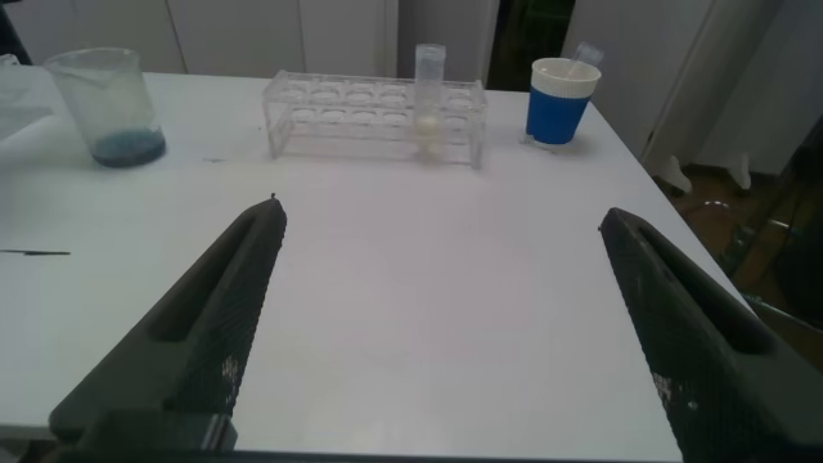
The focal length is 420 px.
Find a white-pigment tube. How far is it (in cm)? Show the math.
Pixel: (428, 104)
Edges: (427, 161), (430, 44)
Apparent size = √((430 − 427)² + (161 − 44)²) = 117 px
Physical size ≈ 12.3 cm
Distance = focal length × physical size ÷ apparent size = 420 × 12.3 ÷ 117 = 44.2 cm
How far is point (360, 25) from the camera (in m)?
1.153
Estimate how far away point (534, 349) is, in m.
0.290
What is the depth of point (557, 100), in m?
0.474
